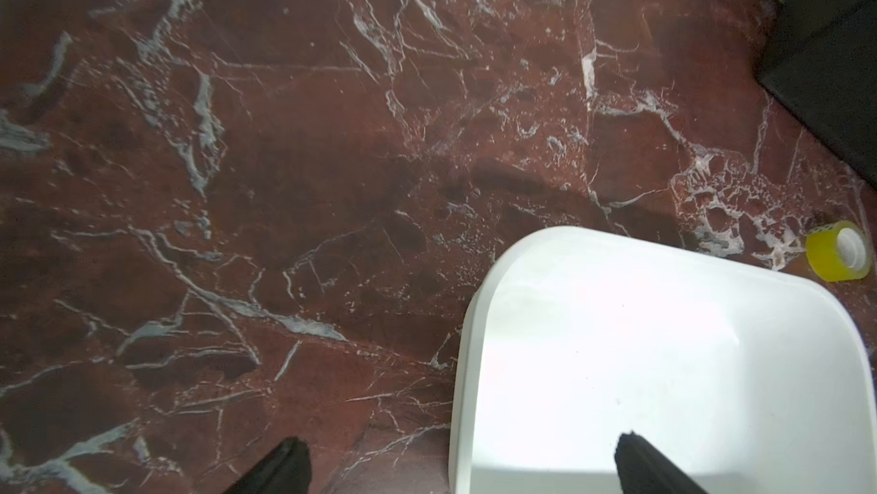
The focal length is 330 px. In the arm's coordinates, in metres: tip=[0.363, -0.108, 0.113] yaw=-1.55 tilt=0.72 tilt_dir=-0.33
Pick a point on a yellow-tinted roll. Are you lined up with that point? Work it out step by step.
Yellow-tinted roll: pixel (840, 253)
Going straight down, the gripper lands at: (412, 394)
Error right in the image ≈ 0.355 m
Error up in the image ≈ 0.094 m
Image right, in the arm's axes = (cos(yaw), sin(yaw)) = (cos(-1.55), sin(-1.55)) = (0.021, -1.000)
Image up, in the arm's axes = (-sin(yaw), cos(yaw)) = (1.000, 0.021)
Move = error right · image right + error up · image up = 0.355 · (0.021, -1.000) + 0.094 · (1.000, 0.021) = (0.101, -0.353) m
Target = tip + move = (0.363, -0.108) + (0.101, -0.353) = (0.464, -0.461) m
Length of the move = √(0.101² + (-0.353)²) = 0.367 m
Lined up (within 0.02 m)? 0.367 ≥ 0.02, so no
